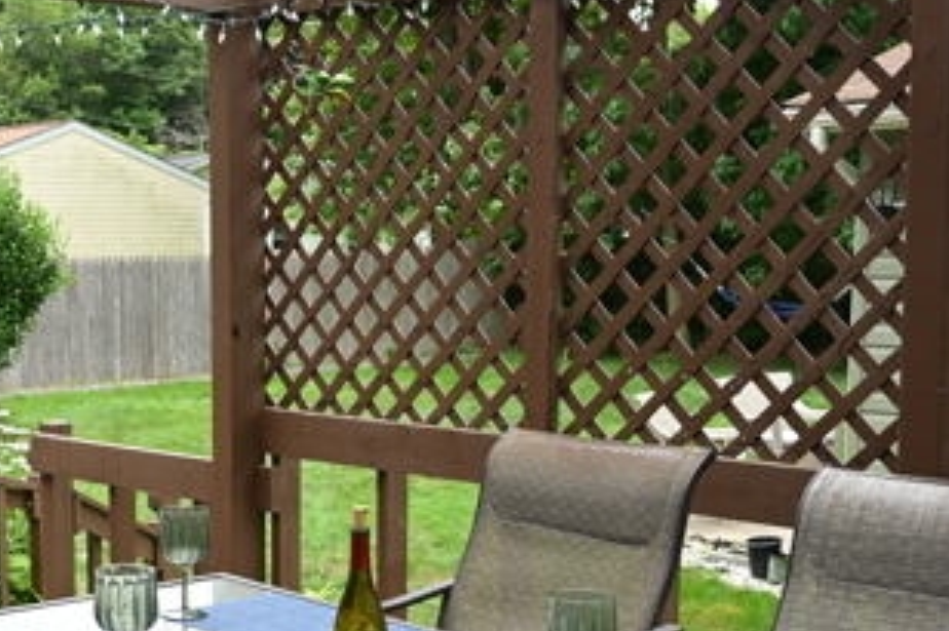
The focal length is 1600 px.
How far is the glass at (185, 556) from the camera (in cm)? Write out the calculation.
Edge pixels: (184, 501), (184, 621)
Actual size ≈ 23.3 cm
Apparent size = 621 - 501 = 120 px
Depth = focal length × actual size / apparent size = 1600 × 23.3 / 120 = 310.7 cm
